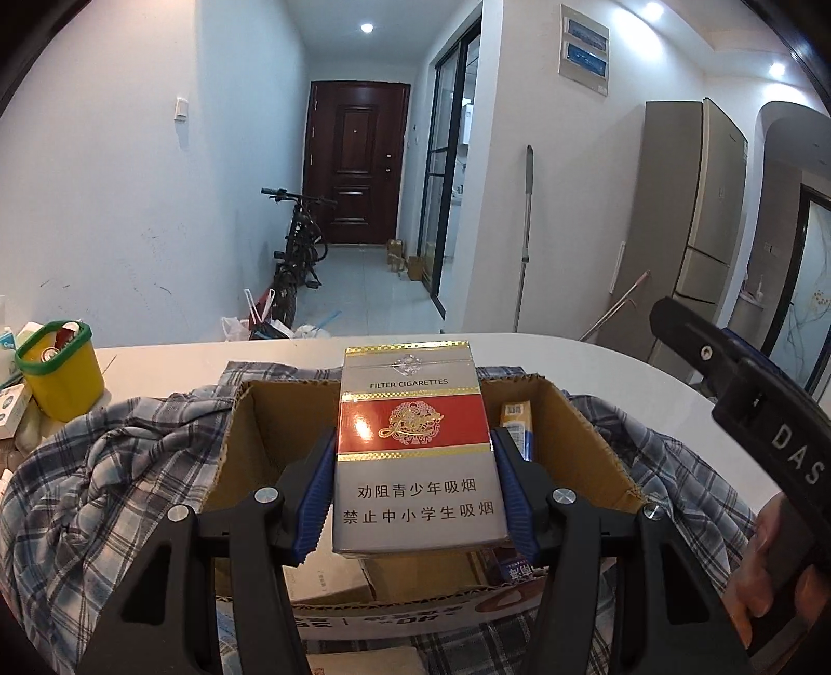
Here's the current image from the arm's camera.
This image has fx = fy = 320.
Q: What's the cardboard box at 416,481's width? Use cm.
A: 5.2 centimeters
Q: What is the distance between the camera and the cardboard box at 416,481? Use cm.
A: 9.6 centimeters
